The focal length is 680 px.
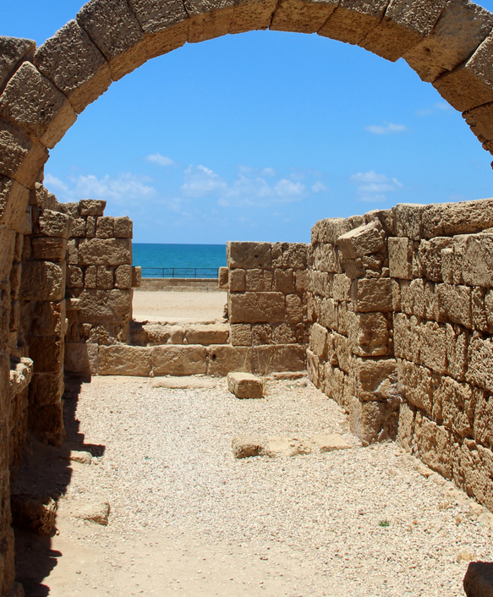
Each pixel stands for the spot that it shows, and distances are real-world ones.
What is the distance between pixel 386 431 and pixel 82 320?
19.3 ft

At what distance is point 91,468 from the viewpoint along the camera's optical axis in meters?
7.58

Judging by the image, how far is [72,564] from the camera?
520 centimetres

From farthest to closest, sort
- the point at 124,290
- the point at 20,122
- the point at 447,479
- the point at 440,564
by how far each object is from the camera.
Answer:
the point at 124,290 → the point at 447,479 → the point at 440,564 → the point at 20,122

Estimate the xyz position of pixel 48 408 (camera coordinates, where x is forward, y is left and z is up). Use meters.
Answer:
(7.82, 2.27, -1.26)

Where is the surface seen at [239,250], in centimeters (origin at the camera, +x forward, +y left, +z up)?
(1247, 12, 89)

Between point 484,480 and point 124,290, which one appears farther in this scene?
point 124,290

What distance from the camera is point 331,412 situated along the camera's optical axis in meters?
9.77

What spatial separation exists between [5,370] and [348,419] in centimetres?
570

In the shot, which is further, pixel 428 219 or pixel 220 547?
pixel 428 219

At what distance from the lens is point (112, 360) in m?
12.0

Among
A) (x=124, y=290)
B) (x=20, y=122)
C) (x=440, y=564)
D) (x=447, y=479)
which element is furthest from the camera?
(x=124, y=290)

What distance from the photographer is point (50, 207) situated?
905 centimetres

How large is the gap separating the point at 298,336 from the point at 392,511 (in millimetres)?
6268

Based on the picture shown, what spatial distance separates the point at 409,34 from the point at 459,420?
12.6ft

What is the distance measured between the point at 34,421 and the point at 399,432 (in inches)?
170

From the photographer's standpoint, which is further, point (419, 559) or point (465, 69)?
point (419, 559)

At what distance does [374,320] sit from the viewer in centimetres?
843

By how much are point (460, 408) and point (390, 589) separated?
215 centimetres

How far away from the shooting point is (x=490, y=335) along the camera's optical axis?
6.00 m

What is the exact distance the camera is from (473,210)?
660cm

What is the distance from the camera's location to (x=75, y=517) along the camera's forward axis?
6.05 meters

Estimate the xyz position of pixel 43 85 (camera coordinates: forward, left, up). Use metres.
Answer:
(3.99, 1.22, 1.27)
